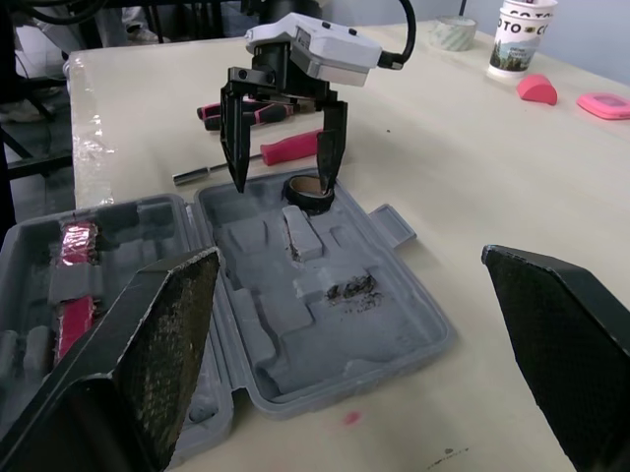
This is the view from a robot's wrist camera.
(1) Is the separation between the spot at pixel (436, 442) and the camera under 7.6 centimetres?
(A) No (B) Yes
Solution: (A) No
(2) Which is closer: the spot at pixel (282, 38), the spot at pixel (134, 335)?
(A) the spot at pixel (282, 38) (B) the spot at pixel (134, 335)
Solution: (B) the spot at pixel (134, 335)
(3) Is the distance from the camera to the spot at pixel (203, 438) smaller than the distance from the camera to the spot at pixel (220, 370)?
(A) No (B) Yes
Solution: (B) Yes
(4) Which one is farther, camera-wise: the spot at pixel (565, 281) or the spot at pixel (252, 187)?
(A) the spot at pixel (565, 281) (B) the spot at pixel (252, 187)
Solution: (B) the spot at pixel (252, 187)
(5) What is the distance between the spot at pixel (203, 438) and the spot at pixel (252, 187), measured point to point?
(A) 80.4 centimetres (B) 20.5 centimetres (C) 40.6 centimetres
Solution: (B) 20.5 centimetres
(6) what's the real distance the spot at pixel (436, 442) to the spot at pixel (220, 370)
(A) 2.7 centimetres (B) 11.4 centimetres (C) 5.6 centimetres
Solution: (B) 11.4 centimetres
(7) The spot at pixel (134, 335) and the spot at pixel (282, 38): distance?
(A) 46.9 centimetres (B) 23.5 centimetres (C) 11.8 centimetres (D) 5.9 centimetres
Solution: (B) 23.5 centimetres
